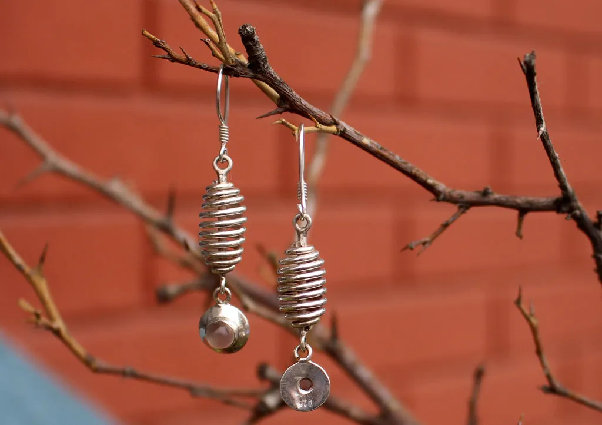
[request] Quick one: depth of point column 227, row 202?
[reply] About 16.7 cm.
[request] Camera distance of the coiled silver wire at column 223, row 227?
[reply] Estimated at 16.8 cm.
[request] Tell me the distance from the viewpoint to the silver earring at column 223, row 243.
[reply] It's about 16.7 cm away.
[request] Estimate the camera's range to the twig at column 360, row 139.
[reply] I'd say 15.8 cm.
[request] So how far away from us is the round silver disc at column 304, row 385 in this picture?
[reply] Looks like 16.5 cm.
